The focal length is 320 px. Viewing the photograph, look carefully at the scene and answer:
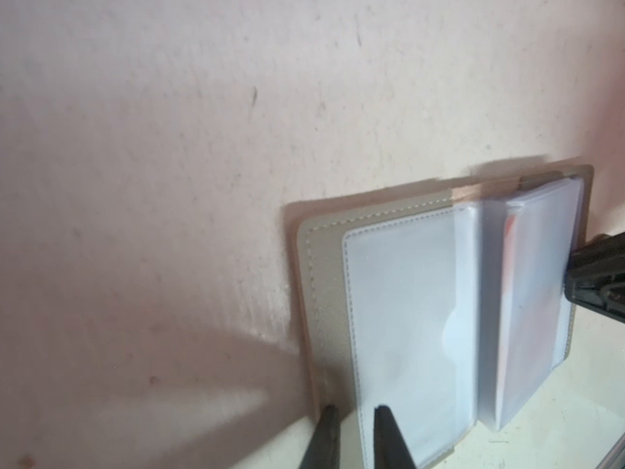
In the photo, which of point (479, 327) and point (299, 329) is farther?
point (479, 327)

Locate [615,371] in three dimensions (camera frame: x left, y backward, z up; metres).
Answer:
(-0.239, -0.219, -0.101)

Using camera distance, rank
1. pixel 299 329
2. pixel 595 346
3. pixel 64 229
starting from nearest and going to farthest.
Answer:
1. pixel 64 229
2. pixel 299 329
3. pixel 595 346

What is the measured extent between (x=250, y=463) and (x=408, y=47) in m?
0.122

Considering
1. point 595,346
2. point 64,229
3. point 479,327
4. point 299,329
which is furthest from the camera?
point 595,346

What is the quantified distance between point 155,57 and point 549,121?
0.466 feet

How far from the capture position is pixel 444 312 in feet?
0.363

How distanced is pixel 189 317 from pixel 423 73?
90mm

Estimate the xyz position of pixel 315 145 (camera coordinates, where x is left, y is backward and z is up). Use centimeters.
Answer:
(-0.1, -8.5, 2.2)

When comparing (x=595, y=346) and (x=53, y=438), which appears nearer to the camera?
(x=53, y=438)

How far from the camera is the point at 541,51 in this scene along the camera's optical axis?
0.370ft

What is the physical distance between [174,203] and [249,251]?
0.020 m

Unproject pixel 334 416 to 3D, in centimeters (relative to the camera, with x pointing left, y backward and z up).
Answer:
(-0.7, -8.6, -4.7)

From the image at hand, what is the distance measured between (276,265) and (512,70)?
0.345 feet

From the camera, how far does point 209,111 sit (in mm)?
74

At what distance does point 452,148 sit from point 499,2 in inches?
1.85

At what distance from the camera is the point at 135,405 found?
8.1 centimetres

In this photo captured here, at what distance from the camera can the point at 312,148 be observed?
8.5cm

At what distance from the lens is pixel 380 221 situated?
0.094 m

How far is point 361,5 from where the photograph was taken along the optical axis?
82mm

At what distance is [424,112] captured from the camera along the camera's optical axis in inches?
3.76

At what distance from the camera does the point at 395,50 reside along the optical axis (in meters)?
0.088
